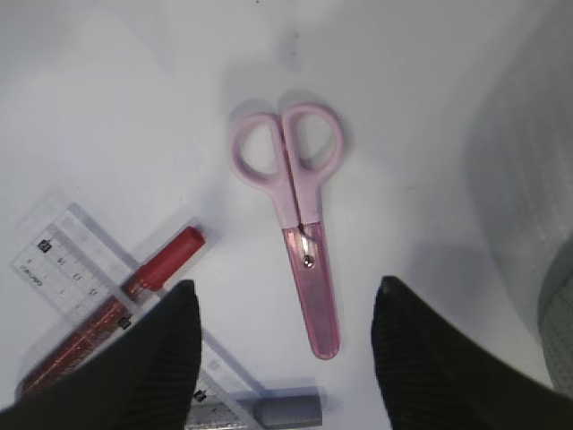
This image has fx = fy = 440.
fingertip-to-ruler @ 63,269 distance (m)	0.129
